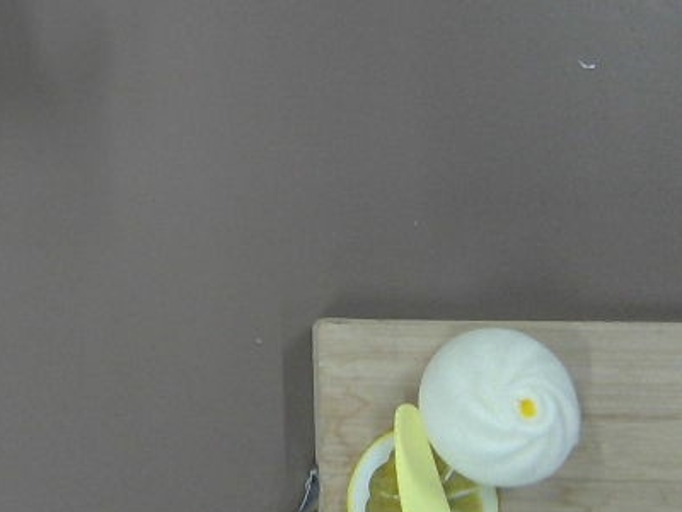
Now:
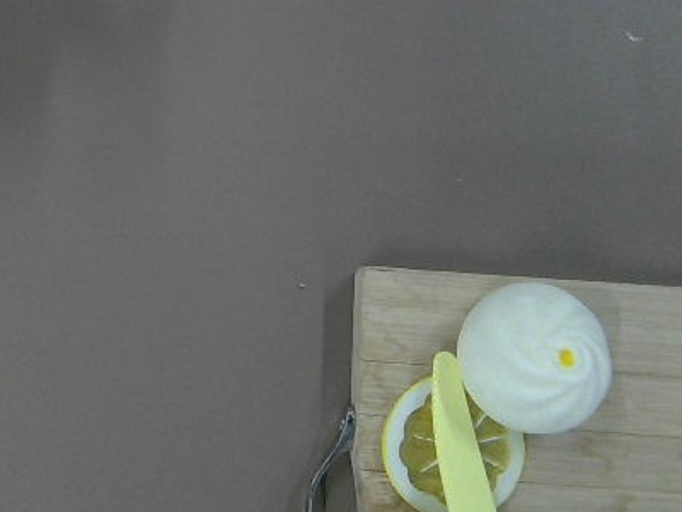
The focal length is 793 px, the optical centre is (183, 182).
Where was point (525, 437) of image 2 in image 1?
[497, 490]
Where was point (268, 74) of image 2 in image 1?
[213, 126]
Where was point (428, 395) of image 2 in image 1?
[392, 450]
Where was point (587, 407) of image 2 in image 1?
[555, 457]
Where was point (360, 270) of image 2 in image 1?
[316, 323]
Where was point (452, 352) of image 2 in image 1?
[414, 404]
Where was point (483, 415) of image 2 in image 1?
[450, 469]
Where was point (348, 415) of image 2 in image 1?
[312, 475]
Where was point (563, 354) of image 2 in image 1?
[524, 403]
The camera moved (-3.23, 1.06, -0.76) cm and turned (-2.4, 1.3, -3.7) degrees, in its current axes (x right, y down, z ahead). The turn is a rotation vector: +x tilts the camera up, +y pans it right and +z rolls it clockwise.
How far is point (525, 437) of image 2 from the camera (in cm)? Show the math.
Same point in image 1: (497, 490)
Lens distortion: small
With the camera's turn undone = (497, 490) rotated by (2.4, -1.3, 3.7) degrees = (453, 468)
Shift in x = 453 − 525 = -72 px
Pixels from centre = 453 − 183 = 270 px
Depth = (focal length × move right − pixels from centre × move ahead) ÷ shift = (793 × (-3.23) − 270 × (-0.76)) ÷ (-72) = (-2561.39 − (-205.2)) ÷ (-72) = -2356.19 ÷ (-72) = 32.7 cm
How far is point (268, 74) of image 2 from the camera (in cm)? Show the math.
Same point in image 1: (213, 126)
Lens distortion: small
With the camera's turn undone = (213, 126) rotated by (2.4, -1.3, 3.7) degrees = (200, 94)
Shift in x = 200 − 268 = -68 px
Pixels from centre = 200 − 183 = 17 px
Depth = (focal length × move right − pixels from centre × move ahead) ÷ shift = (793 × (-3.23) − 17 × (-0.76)) ÷ (-68) = (-2561.39 − (-12.92)) ÷ (-68) = -2548.47 ÷ (-68) = 37.5 cm
